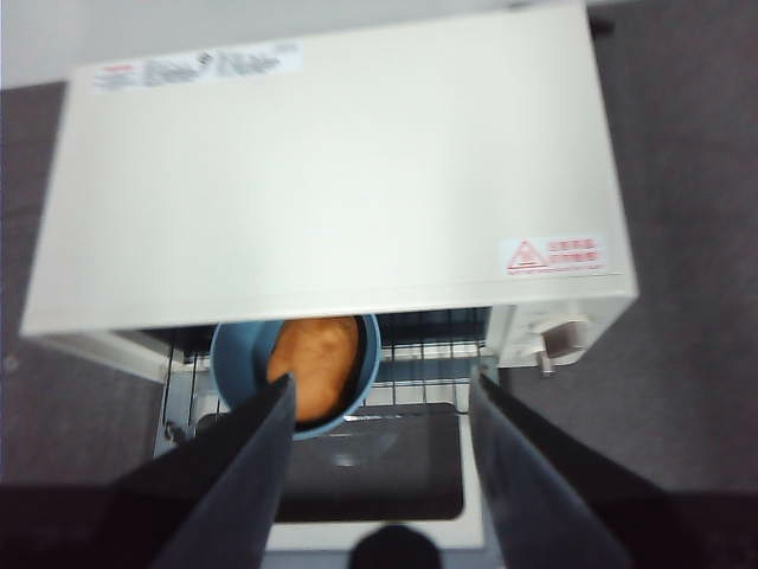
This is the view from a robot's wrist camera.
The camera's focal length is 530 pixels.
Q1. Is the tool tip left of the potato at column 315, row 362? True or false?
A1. False.

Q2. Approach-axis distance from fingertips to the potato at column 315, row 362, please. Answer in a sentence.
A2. Only counting the approach direction, the potato at column 315, row 362 is forward of the fingertip plane by 20.2 cm.

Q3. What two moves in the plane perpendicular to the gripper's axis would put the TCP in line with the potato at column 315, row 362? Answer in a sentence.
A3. To line the gripper up with the potato at column 315, row 362 in its own frame, it should move 4.9 cm left and 10.9 cm down.

